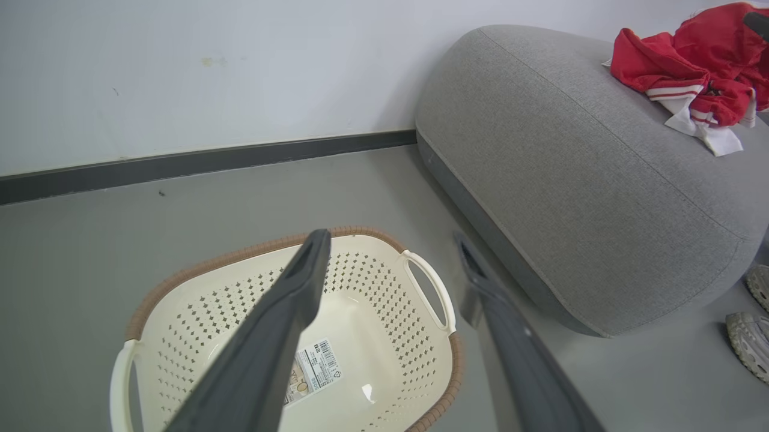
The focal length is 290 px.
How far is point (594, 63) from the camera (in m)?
0.434
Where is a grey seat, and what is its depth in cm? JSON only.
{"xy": [571, 179], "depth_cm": 39.2}
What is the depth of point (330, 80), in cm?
51.6
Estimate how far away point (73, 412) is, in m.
0.289
